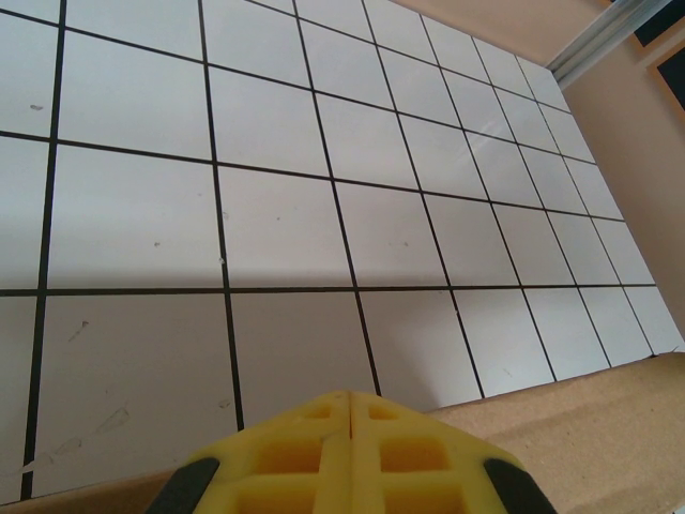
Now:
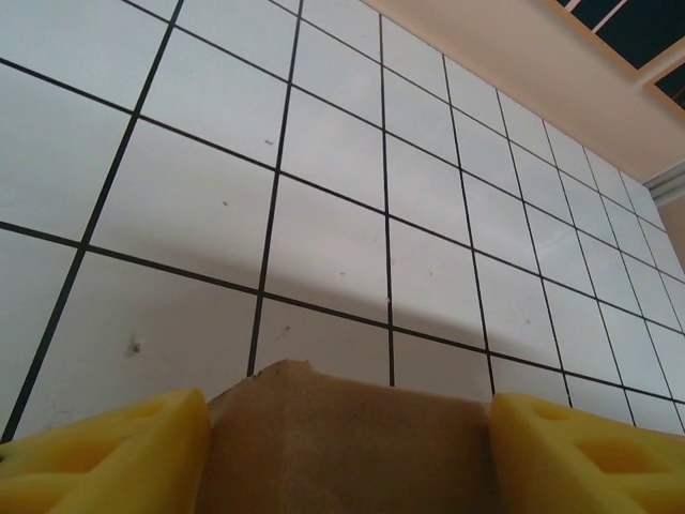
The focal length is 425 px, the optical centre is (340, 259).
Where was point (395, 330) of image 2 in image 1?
[233, 292]
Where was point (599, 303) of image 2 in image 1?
[493, 205]
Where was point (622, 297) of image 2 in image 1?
[520, 193]
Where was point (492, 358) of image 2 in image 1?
[362, 293]
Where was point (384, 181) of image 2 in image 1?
[209, 124]
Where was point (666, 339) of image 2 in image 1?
[570, 227]
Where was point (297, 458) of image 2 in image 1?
out of view
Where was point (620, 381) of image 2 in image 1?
[517, 282]
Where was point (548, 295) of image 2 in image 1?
[430, 209]
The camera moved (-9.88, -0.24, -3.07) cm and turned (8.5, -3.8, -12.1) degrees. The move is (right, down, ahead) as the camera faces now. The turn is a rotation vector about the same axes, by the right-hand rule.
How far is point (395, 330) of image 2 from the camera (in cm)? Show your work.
Match in image 1: (233, 292)
Lens distortion: small
Corrected for the turn = (233, 292) rotated by (-8.5, 3.8, 12.1) degrees = (249, 335)
Disparity in x = 249 − 395 = -146 px
Pixels from centre = 249 − 340 = -91 px
Depth = (focal length × move right − pixels from centre × move ahead) ÷ disparity = (425 × (-9.88) − (-91) × (-3.07)) ÷ (-146) = (-4199 − 279.37) ÷ (-146) = -4478.37 ÷ (-146) = 30.7 cm
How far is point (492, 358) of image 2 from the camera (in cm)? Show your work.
Match in image 1: (362, 293)
Lens distortion: small
Corrected for the turn = (362, 293) rotated by (-8.5, 3.8, 12.1) degrees = (376, 365)
Disparity in x = 376 − 492 = -116 px
Pixels from centre = 376 − 340 = 36 px
Depth = (focal length × move right − pixels from centre × move ahead) ÷ disparity = (425 × (-9.88) − 36 × (-3.07)) ÷ (-116) = (-4199 − (-110.52)) ÷ (-116) = -4088.48 ÷ (-116) = 35.2 cm
